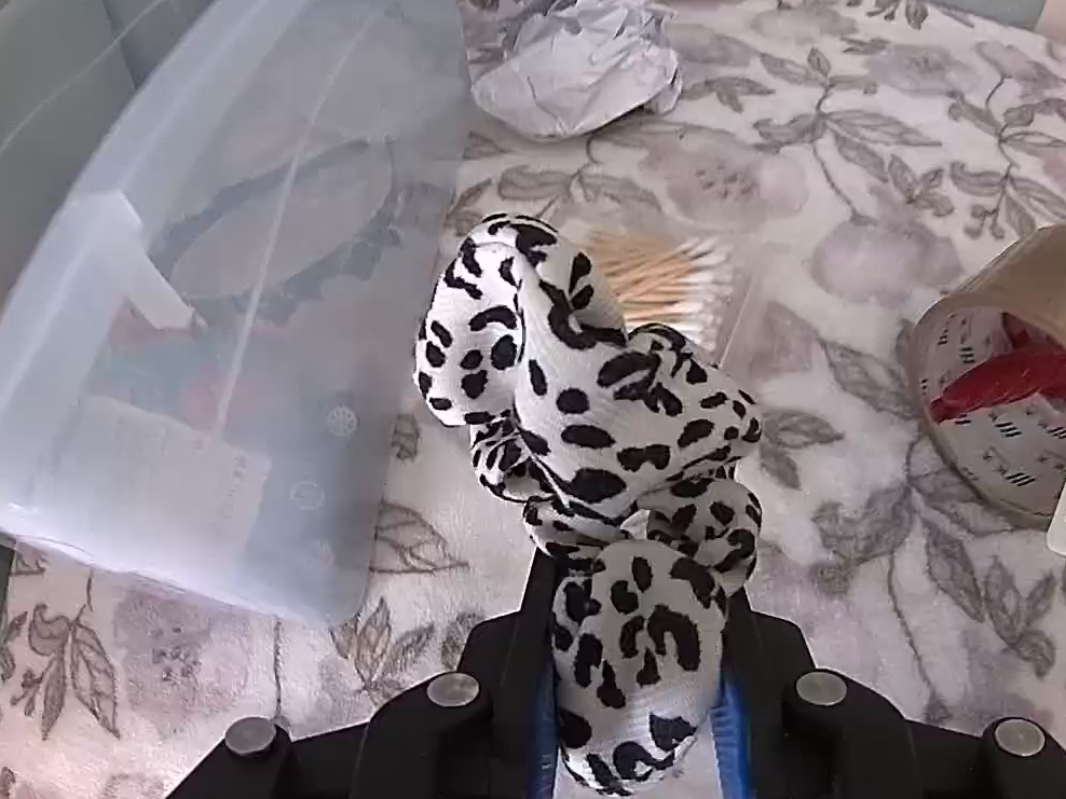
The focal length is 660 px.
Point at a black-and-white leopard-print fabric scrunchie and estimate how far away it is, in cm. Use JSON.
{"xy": [592, 431], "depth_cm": 8.6}
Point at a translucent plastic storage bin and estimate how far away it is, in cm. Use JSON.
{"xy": [123, 259], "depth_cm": 6.7}
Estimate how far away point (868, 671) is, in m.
0.181
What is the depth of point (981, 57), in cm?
33.7
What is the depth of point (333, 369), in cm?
17.6
